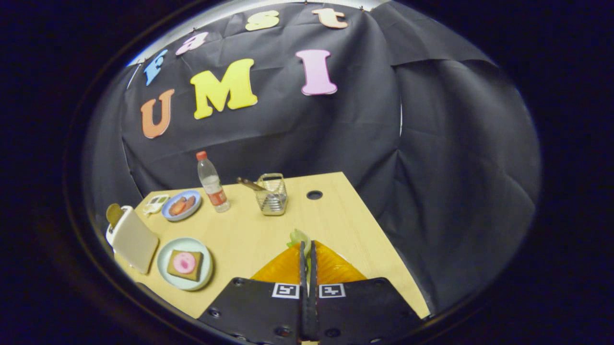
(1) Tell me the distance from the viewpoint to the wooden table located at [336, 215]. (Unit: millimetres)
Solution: 424
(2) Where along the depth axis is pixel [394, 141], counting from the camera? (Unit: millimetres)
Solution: 716
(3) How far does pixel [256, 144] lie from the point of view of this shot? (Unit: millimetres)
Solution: 710
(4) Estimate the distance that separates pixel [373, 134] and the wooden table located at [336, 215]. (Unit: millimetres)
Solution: 548
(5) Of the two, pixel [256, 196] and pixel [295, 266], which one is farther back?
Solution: pixel [256, 196]
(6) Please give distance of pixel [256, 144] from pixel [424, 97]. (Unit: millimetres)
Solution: 826
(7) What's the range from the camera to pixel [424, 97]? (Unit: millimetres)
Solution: 434
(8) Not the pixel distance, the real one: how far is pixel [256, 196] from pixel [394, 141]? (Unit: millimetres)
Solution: 715
